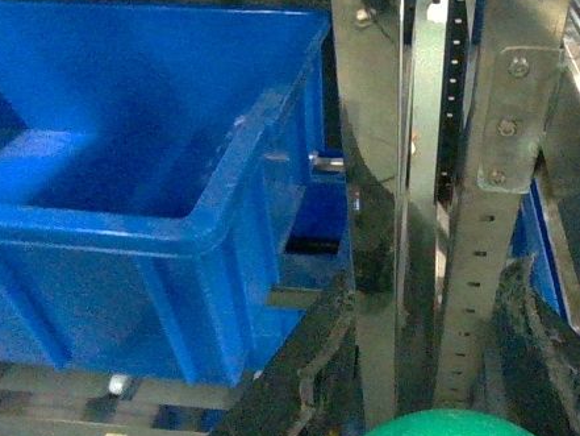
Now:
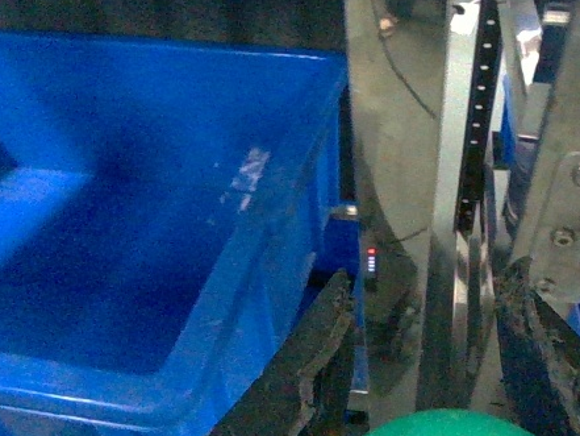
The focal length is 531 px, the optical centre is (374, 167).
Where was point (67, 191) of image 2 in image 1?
[75, 147]
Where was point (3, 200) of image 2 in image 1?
[16, 155]
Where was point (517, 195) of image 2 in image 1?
[469, 97]
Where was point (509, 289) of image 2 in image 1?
on the gripper
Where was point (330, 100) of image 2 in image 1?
[314, 43]
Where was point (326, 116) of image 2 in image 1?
[310, 54]
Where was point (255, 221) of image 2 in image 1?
[254, 123]
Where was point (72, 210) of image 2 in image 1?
[82, 162]
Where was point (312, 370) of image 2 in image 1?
on the gripper
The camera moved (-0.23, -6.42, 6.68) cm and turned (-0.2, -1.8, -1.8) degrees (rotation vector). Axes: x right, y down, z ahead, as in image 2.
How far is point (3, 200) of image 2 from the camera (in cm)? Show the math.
Match in image 1: (16, 155)
Lens distortion: small
With the camera's turn undone = (16, 155) rotated by (0.2, 1.8, 1.8) degrees = (40, 143)
Shift in y = 143 - 200 = -57 px
Pixels from centre = 143 - 167 = -24 px
Depth = (focal length · move down - pixels from centre · move ahead) / shift = (531 · (-6.42) - (-24) · 6.68) / (-57) = (-3409.02 - (-160.32)) / (-57) = -3248.7 / (-57) = 57.0 cm
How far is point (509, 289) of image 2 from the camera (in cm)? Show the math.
Match in image 1: it moves with the camera, so can't triangulate
Depth by eye ≈ 9.3 cm
